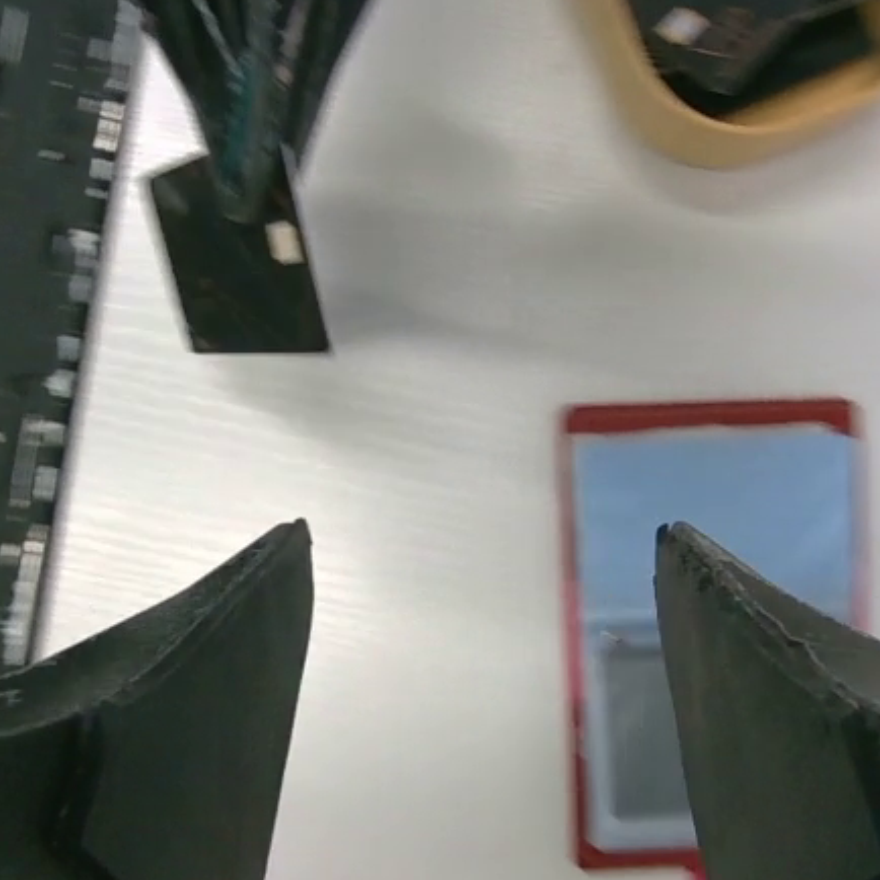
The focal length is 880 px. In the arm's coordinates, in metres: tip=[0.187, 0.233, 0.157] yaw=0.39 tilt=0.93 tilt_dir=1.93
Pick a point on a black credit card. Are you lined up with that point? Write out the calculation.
Black credit card: at (724, 1)
Where the gripper would land if lowered vertically: (463, 504)
Gap right in the image ≈ 0.080 m
Gap up in the image ≈ 0.158 m
Image right, in the arm's axes = (cos(yaw), sin(yaw)) = (cos(0.39), sin(0.39)) = (0.925, 0.380)
Image up, in the arm's axes = (-sin(yaw), cos(yaw)) = (-0.380, 0.925)
Move = gap right · image right + gap up · image up = 0.080 · (0.925, 0.380) + 0.158 · (-0.380, 0.925) = (0.014, 0.177) m
New position = tip + move = (0.187, 0.233) + (0.014, 0.177) = (0.201, 0.410) m
Length of the move = √(0.014² + 0.177²) = 0.178 m
Lined up (within 0.02 m)? 0.178 ≥ 0.02, so no
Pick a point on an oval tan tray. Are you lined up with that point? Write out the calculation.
Oval tan tray: at (718, 142)
Where the gripper would land if lowered vertically: (463, 504)
Gap right in the image ≈ 0.080 m
Gap up in the image ≈ 0.115 m
Image right, in the arm's axes = (cos(yaw), sin(yaw)) = (cos(0.39), sin(0.39)) = (0.925, 0.380)
Image up, in the arm's axes = (-sin(yaw), cos(yaw)) = (-0.380, 0.925)
Move = gap right · image right + gap up · image up = 0.080 · (0.925, 0.380) + 0.115 · (-0.380, 0.925) = (0.030, 0.137) m
New position = tip + move = (0.187, 0.233) + (0.030, 0.137) = (0.217, 0.370) m
Length of the move = √(0.030² + 0.137²) = 0.140 m
Lined up (within 0.02 m)? 0.140 ≥ 0.02, so no
